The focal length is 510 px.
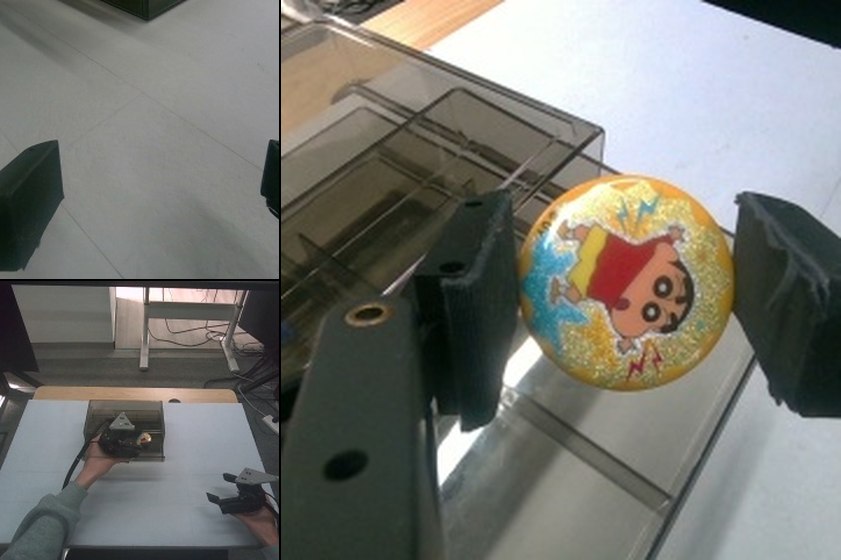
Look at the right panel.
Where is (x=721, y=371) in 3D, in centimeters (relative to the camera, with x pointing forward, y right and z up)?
(22.8, 7.3, -4.2)

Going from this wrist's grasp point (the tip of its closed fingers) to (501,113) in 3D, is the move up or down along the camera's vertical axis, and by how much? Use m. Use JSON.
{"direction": "up", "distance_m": 0.054}

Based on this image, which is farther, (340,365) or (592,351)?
(592,351)

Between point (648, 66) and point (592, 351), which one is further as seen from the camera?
point (648, 66)

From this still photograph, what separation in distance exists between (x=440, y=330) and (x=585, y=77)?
12.59 inches

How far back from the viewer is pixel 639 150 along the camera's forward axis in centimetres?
31.6

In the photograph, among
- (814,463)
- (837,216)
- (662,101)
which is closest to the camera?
(814,463)

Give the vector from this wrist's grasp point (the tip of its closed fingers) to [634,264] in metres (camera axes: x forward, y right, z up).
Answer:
(-0.013, 0.003, -0.002)

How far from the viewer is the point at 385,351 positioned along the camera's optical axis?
7.0 cm

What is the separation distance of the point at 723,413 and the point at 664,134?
0.189 m

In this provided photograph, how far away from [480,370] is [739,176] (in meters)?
0.263

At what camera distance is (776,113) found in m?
0.341

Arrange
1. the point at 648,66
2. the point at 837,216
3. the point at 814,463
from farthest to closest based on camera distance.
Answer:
1. the point at 648,66
2. the point at 837,216
3. the point at 814,463

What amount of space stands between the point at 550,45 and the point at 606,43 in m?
0.044

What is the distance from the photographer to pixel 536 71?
0.365m

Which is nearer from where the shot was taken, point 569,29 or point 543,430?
point 543,430

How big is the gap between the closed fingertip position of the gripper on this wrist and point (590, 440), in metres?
0.125

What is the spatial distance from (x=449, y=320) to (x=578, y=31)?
1.238 ft

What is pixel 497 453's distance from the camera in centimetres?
20.7

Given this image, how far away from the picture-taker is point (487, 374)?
0.085m

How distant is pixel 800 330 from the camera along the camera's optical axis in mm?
81

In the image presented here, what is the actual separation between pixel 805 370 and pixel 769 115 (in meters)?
0.307

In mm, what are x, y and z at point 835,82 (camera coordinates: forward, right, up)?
(364, 205, 147)

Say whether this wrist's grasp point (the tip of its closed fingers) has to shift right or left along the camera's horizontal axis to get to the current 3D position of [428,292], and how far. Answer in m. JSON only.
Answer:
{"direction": "left", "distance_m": 0.032}

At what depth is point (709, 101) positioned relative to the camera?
0.348m

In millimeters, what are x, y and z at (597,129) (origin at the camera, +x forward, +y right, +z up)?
(165, 12, 49)

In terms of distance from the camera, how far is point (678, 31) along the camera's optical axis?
401 mm
